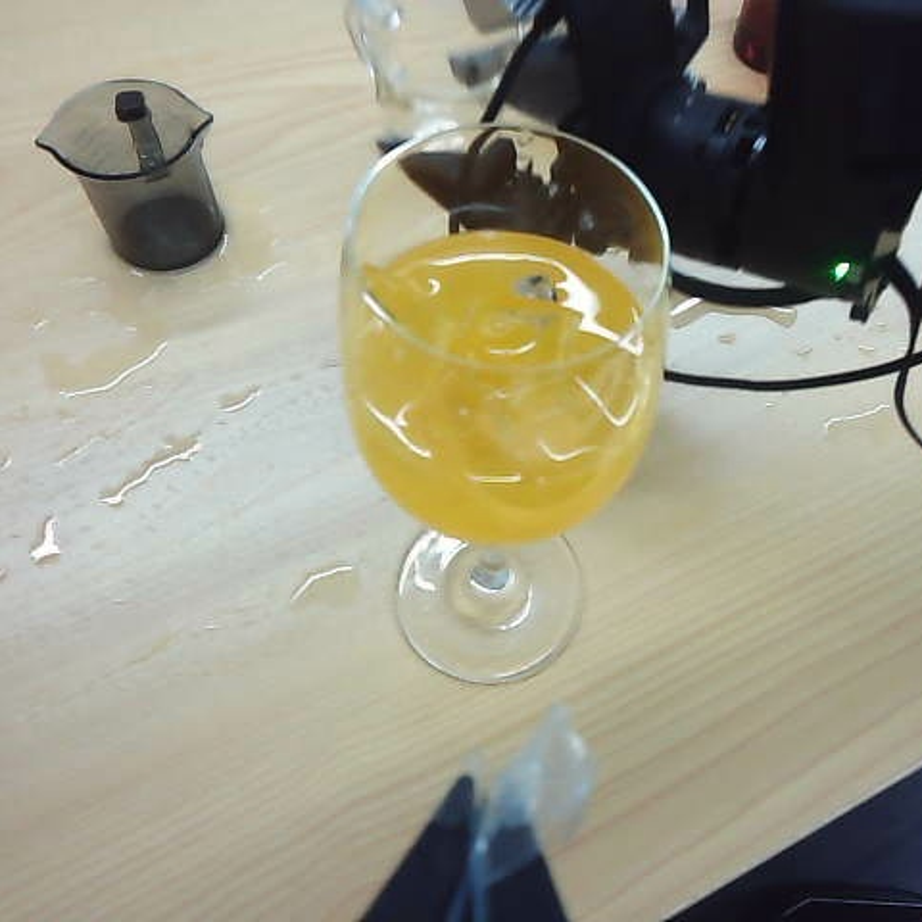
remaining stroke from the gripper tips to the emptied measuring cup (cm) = 34.2
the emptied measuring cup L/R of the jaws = left
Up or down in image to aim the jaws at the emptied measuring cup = up
